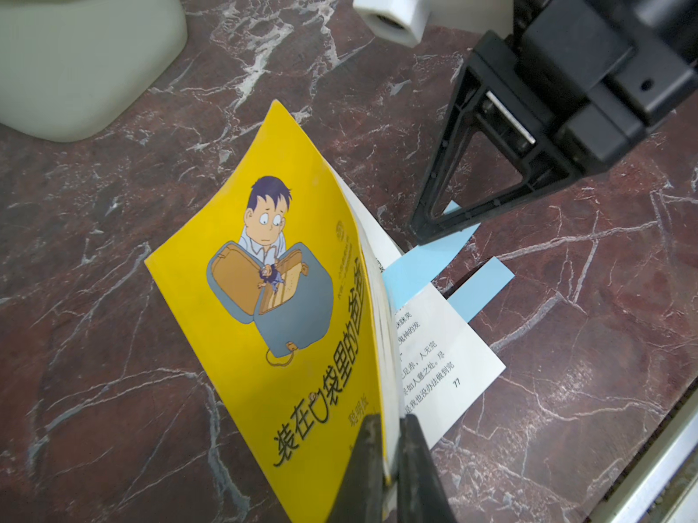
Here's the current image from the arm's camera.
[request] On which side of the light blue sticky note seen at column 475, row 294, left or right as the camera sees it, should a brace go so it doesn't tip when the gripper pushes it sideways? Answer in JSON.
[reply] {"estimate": "right"}
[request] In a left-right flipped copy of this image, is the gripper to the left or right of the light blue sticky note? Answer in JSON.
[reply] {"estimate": "right"}
